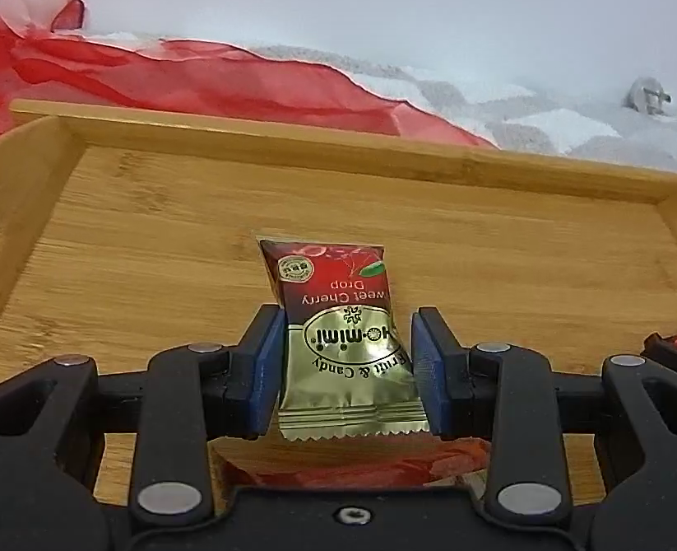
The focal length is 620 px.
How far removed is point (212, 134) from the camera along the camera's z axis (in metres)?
0.268

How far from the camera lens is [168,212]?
0.246 meters

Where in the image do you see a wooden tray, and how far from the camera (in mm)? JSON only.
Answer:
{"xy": [192, 196], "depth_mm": 256}

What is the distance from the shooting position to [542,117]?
40.4 cm

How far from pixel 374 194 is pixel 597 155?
0.541 ft

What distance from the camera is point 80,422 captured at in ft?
0.277

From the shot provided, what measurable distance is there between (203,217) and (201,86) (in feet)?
0.430

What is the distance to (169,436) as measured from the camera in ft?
0.254

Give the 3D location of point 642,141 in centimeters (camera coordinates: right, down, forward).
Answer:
(21.8, -9.0, 39.5)

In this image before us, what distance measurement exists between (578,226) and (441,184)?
6.9 centimetres

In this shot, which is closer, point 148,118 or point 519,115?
point 148,118

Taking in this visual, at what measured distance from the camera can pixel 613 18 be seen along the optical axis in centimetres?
42.2

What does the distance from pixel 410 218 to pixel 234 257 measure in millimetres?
79

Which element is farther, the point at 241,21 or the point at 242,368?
the point at 241,21

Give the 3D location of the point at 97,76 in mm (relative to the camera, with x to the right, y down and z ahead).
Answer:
(-144, -113, 329)

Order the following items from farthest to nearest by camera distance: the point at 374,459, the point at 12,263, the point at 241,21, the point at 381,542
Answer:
the point at 241,21, the point at 12,263, the point at 374,459, the point at 381,542

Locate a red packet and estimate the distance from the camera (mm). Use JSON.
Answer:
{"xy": [349, 346], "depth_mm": 151}

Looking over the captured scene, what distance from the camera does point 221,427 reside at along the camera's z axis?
0.344ft

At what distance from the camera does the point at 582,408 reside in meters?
0.097
